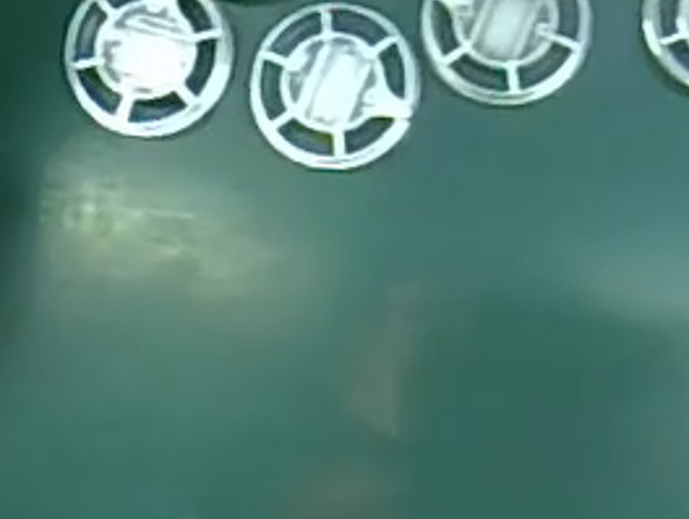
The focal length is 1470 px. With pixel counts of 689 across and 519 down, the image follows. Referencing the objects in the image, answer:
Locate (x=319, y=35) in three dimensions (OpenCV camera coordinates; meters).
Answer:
(-0.006, -0.053, 0.351)

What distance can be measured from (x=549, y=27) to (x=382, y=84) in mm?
42

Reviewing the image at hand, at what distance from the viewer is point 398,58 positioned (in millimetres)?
348

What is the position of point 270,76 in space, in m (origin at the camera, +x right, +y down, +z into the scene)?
(-0.018, -0.043, 0.352)

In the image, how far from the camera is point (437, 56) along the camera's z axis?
34.5cm

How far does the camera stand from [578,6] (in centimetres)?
34.4

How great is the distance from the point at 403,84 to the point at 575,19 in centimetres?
4.3

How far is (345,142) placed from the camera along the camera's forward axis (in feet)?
1.139

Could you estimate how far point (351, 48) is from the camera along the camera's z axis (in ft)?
1.146

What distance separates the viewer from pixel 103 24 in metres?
0.357

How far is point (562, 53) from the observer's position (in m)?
0.343

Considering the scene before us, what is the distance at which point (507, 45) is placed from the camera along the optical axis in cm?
34.4

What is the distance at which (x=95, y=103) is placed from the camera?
0.355 m

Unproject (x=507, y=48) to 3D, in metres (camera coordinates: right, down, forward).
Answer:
(0.038, -0.050, 0.344)
